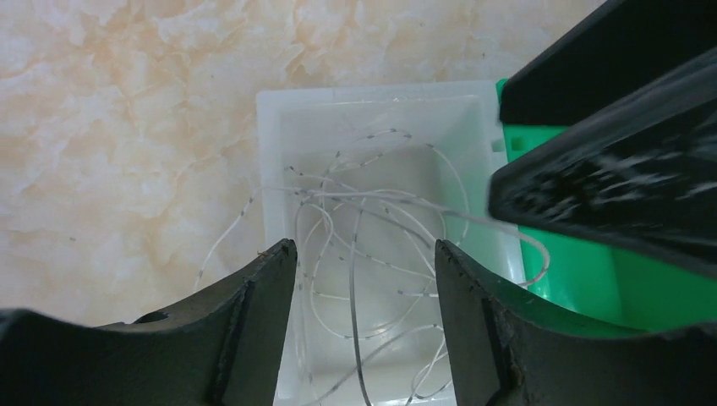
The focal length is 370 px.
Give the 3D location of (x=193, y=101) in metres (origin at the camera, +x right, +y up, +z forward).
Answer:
(-0.116, 0.069, 0.247)

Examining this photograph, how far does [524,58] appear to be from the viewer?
27.8 cm

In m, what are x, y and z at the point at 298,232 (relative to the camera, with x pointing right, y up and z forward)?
(-0.043, -0.019, 0.241)

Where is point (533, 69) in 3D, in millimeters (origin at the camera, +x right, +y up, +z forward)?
(50, 39, 107)

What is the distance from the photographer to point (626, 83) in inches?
3.78

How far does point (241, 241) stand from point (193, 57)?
0.435 feet

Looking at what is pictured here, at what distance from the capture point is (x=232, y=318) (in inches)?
3.15

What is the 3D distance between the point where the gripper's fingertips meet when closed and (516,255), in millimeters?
78

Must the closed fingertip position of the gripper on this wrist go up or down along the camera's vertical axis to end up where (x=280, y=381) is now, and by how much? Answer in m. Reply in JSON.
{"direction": "down", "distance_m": 0.057}

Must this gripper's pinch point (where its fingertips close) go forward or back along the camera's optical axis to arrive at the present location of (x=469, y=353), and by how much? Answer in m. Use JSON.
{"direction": "back", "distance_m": 0.049}

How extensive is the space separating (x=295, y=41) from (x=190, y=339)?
24.4 cm

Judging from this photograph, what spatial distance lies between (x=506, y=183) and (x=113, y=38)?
0.29 m

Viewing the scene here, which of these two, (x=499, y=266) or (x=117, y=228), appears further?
(x=117, y=228)

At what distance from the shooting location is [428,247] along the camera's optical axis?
0.25 m

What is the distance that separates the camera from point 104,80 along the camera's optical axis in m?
0.24

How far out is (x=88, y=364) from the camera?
0.04m

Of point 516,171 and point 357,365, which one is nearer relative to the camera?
point 516,171

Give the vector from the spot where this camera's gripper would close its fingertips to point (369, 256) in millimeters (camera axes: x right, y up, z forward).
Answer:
(3, -16, 92)

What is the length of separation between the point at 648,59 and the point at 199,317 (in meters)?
0.12

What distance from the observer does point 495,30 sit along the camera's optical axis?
0.28 metres

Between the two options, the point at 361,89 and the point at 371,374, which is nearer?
the point at 361,89

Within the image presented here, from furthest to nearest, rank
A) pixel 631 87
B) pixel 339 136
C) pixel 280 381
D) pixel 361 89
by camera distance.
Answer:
pixel 339 136
pixel 361 89
pixel 280 381
pixel 631 87

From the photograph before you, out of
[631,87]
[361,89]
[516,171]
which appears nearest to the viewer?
[516,171]

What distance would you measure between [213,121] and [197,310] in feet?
0.65

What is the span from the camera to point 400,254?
0.804 feet

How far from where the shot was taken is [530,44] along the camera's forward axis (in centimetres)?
28.0
